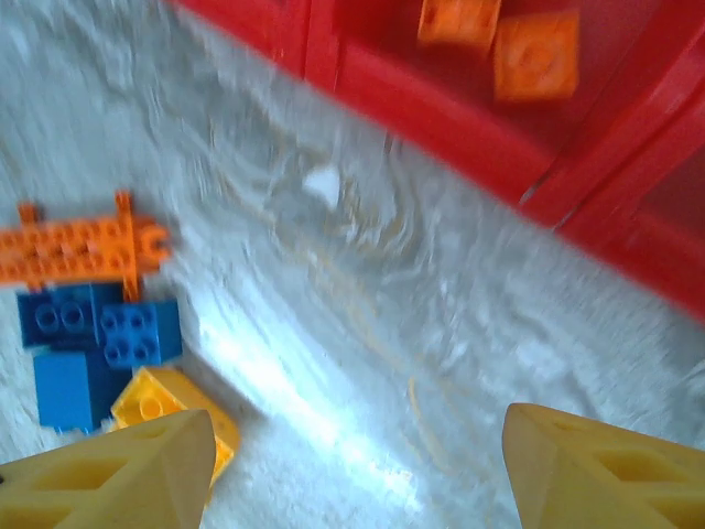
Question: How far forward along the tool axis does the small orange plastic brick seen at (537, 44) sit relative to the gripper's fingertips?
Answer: About 0.130 m

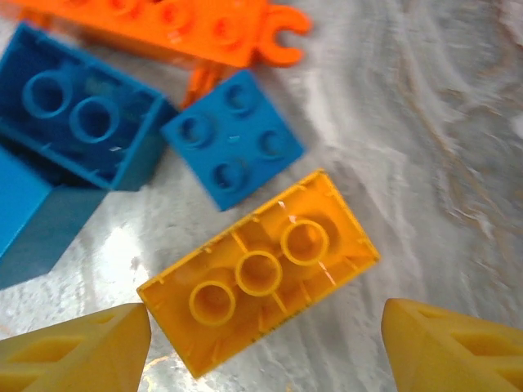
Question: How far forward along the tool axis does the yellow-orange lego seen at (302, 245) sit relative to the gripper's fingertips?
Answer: About 0.012 m

